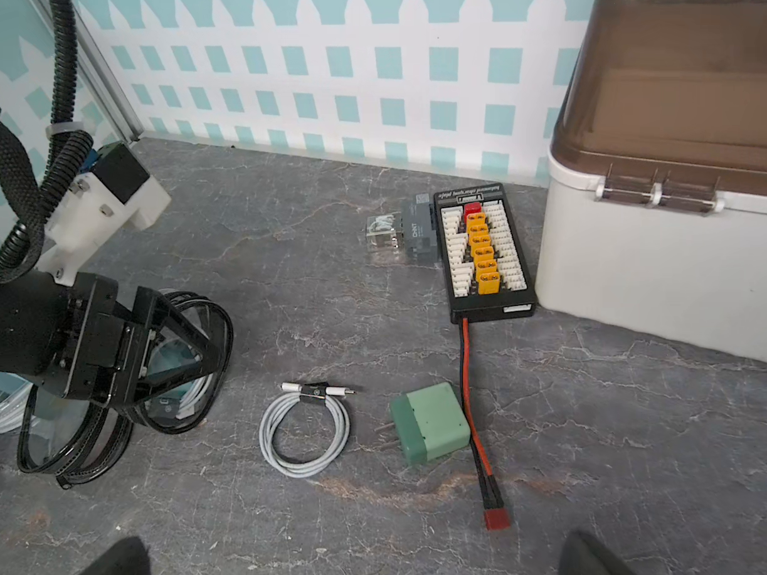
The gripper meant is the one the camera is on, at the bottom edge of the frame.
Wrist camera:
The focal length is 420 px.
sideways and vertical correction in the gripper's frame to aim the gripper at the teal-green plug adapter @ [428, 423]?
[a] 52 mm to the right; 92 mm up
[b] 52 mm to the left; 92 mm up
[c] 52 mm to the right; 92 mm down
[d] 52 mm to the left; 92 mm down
c
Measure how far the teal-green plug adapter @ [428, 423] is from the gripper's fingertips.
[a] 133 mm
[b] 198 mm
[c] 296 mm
b
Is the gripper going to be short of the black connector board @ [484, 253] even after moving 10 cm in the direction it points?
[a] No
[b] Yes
b
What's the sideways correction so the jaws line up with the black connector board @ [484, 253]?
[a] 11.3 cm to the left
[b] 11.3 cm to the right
b
